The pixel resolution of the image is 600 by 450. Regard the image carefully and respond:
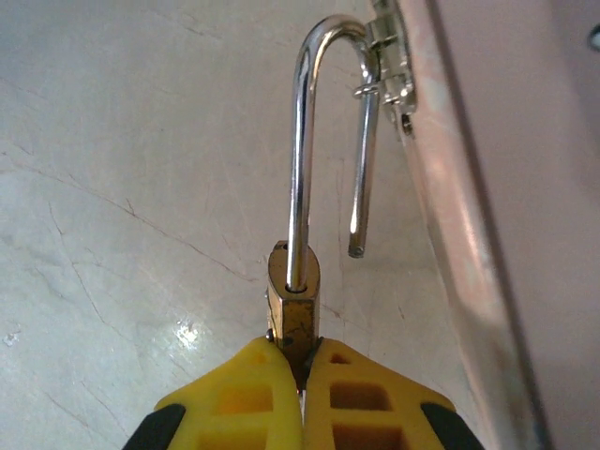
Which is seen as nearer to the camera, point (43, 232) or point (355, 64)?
point (355, 64)

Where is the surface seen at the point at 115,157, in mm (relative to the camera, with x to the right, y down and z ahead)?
(-79, -30, 160)

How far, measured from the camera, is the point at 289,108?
0.141 m

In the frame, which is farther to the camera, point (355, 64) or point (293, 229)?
point (355, 64)

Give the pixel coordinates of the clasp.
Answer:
(389, 56)

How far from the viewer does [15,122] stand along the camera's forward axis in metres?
0.173

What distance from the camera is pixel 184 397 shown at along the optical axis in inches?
2.60

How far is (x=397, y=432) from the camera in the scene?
0.058 metres

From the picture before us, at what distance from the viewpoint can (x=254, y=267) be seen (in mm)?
147

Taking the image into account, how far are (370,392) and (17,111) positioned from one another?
0.197 m

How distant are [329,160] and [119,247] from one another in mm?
99

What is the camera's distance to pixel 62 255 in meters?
0.169

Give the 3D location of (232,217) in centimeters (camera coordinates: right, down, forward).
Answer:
(-2.6, -0.4, 14.8)

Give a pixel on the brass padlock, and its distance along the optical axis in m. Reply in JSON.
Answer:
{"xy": [292, 300], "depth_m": 0.084}

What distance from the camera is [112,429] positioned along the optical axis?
16.6cm

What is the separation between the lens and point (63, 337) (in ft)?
0.560

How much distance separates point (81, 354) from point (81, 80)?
0.125 metres

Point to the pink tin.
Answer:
(506, 187)

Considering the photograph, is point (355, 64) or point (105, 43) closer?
point (355, 64)

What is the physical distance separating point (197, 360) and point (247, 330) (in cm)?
2.7
